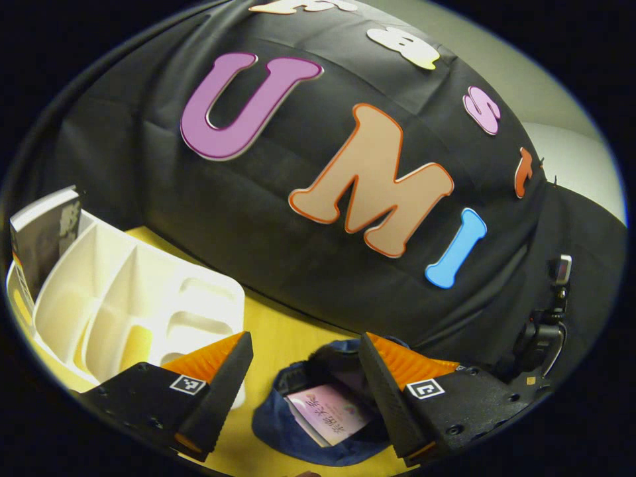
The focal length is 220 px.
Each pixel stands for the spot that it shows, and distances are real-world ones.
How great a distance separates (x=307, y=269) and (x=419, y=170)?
13.97 inches

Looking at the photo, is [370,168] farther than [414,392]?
Yes

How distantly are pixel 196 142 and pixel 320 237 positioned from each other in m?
0.344

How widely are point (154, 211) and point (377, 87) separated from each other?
0.606 metres

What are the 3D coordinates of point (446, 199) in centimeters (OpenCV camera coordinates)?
(31.4, -11.1, 44.2)

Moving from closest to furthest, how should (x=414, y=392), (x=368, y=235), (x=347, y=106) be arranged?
(x=414, y=392) → (x=347, y=106) → (x=368, y=235)

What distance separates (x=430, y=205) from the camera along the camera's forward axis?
44.4 centimetres

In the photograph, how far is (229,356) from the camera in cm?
9.8

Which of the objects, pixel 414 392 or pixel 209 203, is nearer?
pixel 414 392

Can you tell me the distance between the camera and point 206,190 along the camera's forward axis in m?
0.378

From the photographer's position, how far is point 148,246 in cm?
24.8

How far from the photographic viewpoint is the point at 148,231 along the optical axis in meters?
0.466

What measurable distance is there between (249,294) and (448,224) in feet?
1.899

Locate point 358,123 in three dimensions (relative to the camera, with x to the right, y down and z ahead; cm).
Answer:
(7.7, -24.5, 34.0)

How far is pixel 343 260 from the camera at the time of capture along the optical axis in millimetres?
479

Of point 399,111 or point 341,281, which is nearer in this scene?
point 399,111

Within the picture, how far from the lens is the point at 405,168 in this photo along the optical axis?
1.292 ft

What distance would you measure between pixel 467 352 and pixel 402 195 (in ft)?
2.229

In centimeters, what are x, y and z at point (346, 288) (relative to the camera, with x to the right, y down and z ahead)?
(7.4, 14.4, 52.3)

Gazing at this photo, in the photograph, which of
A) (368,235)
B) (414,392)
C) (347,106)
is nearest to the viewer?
(414,392)

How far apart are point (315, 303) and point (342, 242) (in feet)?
0.692

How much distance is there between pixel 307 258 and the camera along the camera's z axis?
469 millimetres

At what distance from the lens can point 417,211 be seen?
1.460 feet
